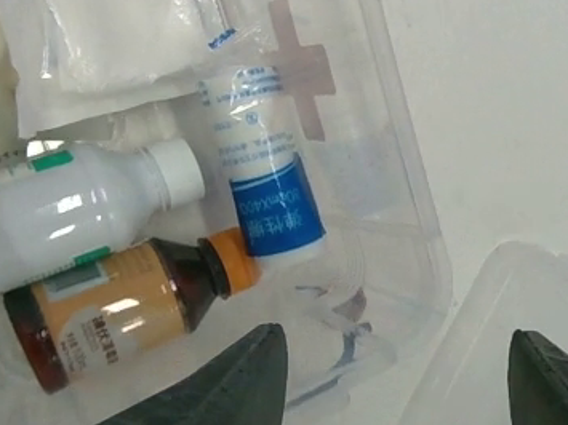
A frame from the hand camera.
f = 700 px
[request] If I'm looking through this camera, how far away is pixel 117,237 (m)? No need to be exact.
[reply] Close to 0.29 m.
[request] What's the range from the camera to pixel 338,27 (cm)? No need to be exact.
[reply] Somewhere near 36 cm.
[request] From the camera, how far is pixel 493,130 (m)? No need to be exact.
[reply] The camera is 0.40 m from pixel 493,130.
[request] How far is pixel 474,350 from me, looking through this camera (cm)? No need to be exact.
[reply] 41 cm or so.
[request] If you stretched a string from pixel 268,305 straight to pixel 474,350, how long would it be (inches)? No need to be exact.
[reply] They're about 5 in apart.
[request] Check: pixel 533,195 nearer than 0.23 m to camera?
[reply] No.
